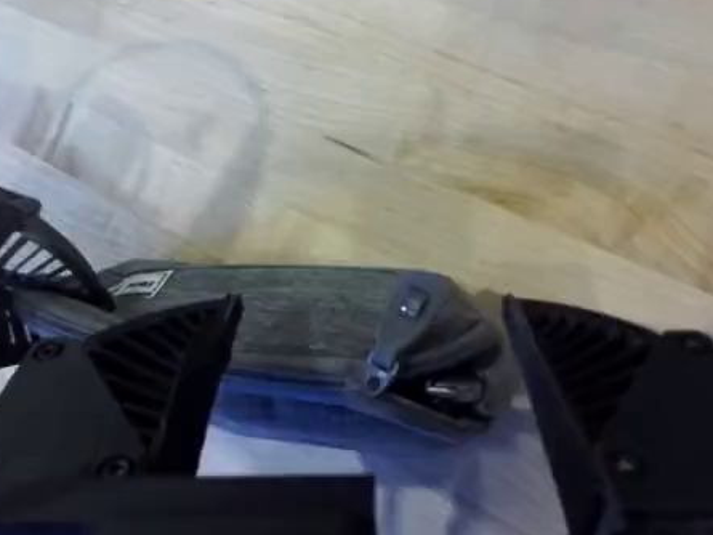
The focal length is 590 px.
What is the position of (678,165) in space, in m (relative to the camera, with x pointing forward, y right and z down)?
(0.260, 0.145, -0.046)

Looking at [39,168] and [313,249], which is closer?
[313,249]

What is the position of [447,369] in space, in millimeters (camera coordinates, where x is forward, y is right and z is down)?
(223, 35, 39)

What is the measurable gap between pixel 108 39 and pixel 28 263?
0.211m

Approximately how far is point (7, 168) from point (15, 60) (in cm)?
8.6

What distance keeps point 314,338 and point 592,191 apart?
0.492 ft

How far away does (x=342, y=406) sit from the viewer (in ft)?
0.739

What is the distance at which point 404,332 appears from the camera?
20.4 cm

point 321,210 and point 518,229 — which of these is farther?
point 321,210

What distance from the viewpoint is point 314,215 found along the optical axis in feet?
1.073

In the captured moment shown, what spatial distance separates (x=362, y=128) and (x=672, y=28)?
0.520 ft

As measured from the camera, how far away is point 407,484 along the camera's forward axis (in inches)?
11.27

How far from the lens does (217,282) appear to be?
0.283m

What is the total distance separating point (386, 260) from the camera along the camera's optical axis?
307mm

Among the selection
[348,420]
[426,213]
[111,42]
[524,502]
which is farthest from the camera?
[111,42]

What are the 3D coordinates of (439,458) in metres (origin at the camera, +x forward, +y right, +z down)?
(0.282, 0.040, 0.092)

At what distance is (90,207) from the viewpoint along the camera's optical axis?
0.393 metres

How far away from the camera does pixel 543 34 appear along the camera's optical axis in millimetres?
293

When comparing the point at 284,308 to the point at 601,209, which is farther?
the point at 601,209

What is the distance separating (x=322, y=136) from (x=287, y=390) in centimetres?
16.7

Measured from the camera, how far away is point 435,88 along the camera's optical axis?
31.1 centimetres

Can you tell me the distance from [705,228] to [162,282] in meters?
0.257

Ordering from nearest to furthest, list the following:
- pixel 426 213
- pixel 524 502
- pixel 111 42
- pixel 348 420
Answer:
pixel 348 420 < pixel 524 502 < pixel 426 213 < pixel 111 42
